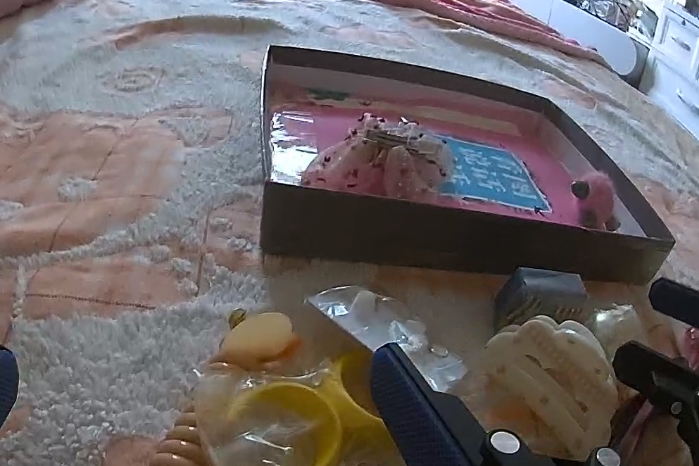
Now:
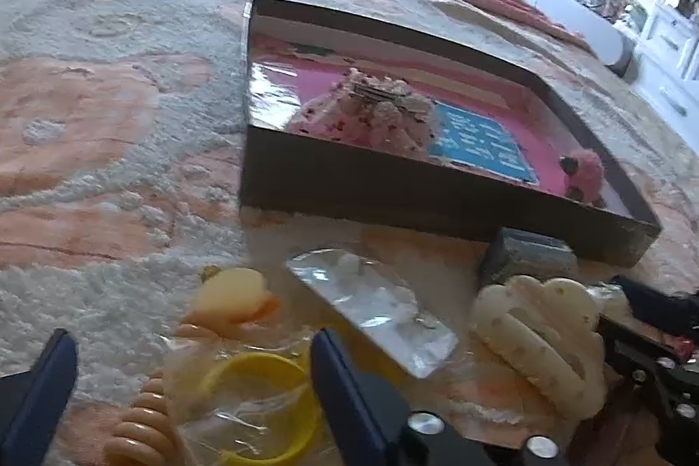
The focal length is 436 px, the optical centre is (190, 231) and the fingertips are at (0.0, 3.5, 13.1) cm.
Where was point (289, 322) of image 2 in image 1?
[311, 357]
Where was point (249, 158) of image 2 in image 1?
[269, 212]
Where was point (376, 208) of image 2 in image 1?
[390, 250]
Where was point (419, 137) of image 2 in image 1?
[431, 178]
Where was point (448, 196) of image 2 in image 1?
[460, 236]
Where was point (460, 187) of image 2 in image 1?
[472, 227]
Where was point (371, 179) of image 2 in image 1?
[383, 225]
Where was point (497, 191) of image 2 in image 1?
[509, 226]
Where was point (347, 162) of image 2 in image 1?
[362, 209]
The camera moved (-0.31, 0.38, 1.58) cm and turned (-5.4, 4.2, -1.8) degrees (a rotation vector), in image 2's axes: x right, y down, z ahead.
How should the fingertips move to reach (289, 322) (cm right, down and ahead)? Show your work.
Match in image 1: (311, 357)
Lens distortion: too large to triangulate
Depth by eye ≈ 13.9 cm
Right of the camera ≈ 3.3 cm
Down from the camera ≈ 3.0 cm
From the fingertips = (right, down, depth) - fingertips = (3.3, 3.0, 13.9) - (0.0, 3.5, 13.1) = (3.3, -0.5, 0.8) cm
Between the fingers? maybe
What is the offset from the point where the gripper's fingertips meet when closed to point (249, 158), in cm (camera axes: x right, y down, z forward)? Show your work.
Match in image 1: (269, 212)
Lens distortion: small
Without the rotation = (269, 212) rotated by (5.4, -4.2, 1.8) degrees = (238, 173)
Parallax in y = 173 - 158 = 15 px
Pixels from centre = 173 - 231 = -58 px
Depth = (focal length · move down - pixels from centre · move ahead) / parallax = (436 · 0.38 - (-58) · 1.58) / 15 = (165.68 - (-91.64)) / 15 = 257.32 / 15 = 17.2 cm
Right of the camera = (x - centre x) · depth / focal length = (249 - 190) · 17.2 / 436 = 2.3 cm
Down from the camera = (y - centre y) · depth / focal length = (158 - 231) · 17.2 / 436 = -2.9 cm
From the fingertips = (right, down, depth) - fingertips = (2.3, -2.9, 17.2) - (0.0, 3.5, 13.1) = (2.3, -6.4, 4.1) cm
Between the fingers? no
